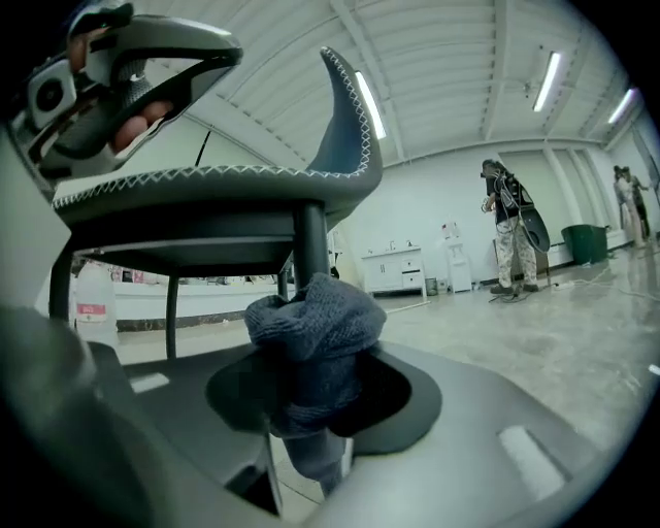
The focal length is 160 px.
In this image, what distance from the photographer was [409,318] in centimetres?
115.0

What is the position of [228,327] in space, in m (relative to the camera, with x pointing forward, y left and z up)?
(1.124, 0.841, -0.557)

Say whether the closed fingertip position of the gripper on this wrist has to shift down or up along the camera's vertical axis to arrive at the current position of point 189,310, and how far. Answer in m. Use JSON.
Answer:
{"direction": "down", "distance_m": 0.377}

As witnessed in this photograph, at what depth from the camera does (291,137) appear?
237.8 centimetres

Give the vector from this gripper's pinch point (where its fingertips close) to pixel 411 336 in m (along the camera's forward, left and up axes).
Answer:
(0.655, -0.475, -0.369)

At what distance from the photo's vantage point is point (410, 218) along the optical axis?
2845mm

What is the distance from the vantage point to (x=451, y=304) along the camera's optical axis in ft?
4.390

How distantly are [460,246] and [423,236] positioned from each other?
0.742 meters

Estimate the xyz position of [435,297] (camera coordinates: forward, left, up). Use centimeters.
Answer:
(199.2, -157.3, -53.2)

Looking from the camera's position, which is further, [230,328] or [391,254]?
[391,254]

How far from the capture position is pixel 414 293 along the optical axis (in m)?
2.578

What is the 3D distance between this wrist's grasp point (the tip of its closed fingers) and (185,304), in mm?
1558

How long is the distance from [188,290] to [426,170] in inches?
167.37

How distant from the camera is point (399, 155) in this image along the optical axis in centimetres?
267.7

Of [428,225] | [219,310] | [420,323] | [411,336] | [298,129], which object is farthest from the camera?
[428,225]

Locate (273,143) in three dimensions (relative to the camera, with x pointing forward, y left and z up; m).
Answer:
(2.318, 0.975, 2.103)

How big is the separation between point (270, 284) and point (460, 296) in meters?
2.515

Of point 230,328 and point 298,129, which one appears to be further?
point 298,129

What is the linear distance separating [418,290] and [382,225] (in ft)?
4.864

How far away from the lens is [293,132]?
2276 mm

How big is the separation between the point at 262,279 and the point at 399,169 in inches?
137.81

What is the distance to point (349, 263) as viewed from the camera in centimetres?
304.7

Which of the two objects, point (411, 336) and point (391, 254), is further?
point (391, 254)

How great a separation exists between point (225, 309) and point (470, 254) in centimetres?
373.6

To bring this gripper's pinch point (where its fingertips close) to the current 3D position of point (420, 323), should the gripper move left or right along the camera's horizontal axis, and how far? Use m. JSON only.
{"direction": "right", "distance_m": 0.663}

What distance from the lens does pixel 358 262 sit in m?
3.318

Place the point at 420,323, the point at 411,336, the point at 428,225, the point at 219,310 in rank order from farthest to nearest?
the point at 428,225, the point at 219,310, the point at 420,323, the point at 411,336
